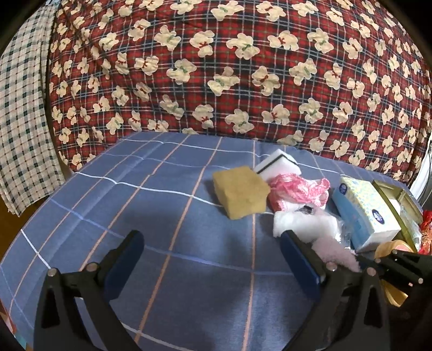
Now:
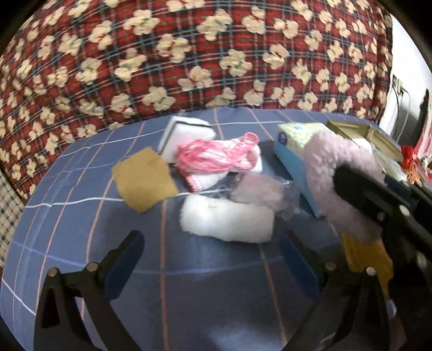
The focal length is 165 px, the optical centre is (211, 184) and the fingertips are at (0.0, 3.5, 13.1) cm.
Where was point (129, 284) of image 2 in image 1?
[222, 277]
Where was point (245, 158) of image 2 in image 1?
[318, 197]
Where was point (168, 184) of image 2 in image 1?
[262, 202]
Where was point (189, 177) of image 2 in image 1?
[279, 201]
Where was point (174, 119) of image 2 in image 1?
[279, 151]
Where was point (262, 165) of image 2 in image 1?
[325, 205]
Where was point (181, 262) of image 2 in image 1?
[269, 265]
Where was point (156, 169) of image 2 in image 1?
[259, 188]
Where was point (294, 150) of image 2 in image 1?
[350, 200]
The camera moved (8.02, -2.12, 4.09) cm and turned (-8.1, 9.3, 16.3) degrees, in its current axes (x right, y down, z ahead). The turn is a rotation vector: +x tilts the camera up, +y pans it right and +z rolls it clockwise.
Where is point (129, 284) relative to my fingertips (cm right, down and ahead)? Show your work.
In image 1: (222, 277)
Lens distortion: too large to triangulate
Estimated depth ≈ 11.3 cm
Right of the camera ≈ -7.2 cm
Down from the camera ≈ 8.8 cm
Offset = (right, down, depth) − fingertips = (-7.2, 8.8, 11.3) − (0.0, 3.5, 13.1) = (-7.2, 5.3, -1.8) cm
Would the fingertips close on that exact spot? no
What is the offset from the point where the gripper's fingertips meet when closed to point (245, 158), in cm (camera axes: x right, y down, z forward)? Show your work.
In image 1: (318, 197)
Lens distortion: too large to triangulate
Estimated depth ≈ 18.7 cm
Right of the camera = (x − centre x) × depth / focal length = (245 − 211) × 18.7 / 165 = 3.9 cm
Down from the camera = (y − centre y) × depth / focal length = (158 − 184) × 18.7 / 165 = -2.9 cm
Offset = (right, down, depth) − fingertips = (3.9, -2.9, 18.7) − (0.0, 3.5, 13.1) = (3.9, -6.4, 5.6) cm
Would the fingertips close on that exact spot? no
